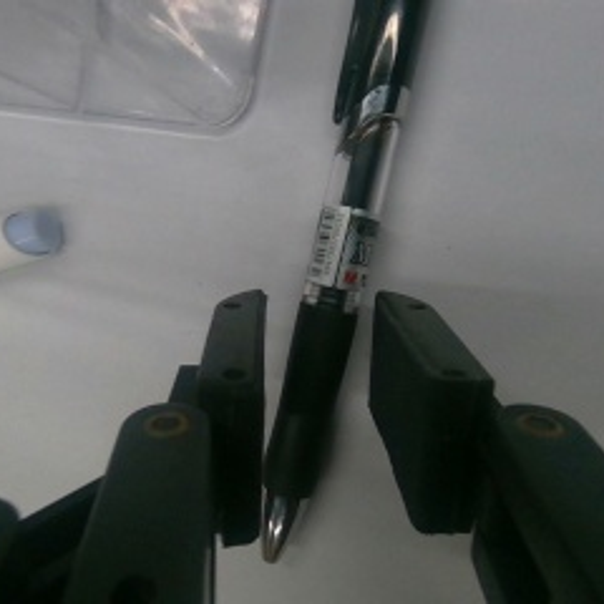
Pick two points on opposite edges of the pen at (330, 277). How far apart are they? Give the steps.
True size ≈ 1.1 cm
Edge pixels: (308, 273), (362, 283)
Apparent size = √((362 − 308)² + (283 − 273)²) = 55 px
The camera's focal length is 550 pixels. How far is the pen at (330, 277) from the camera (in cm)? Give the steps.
Depth = focal length × true size / apparent size = 550 × 1.1 / 55 = 11.0 cm
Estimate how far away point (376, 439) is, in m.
0.11
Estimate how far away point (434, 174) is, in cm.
10.8
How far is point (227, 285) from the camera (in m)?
0.12
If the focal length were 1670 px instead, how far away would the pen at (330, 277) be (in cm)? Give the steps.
Depth = focal length × true size / apparent size = 1670 × 1.1 / 55 = 33.4 cm
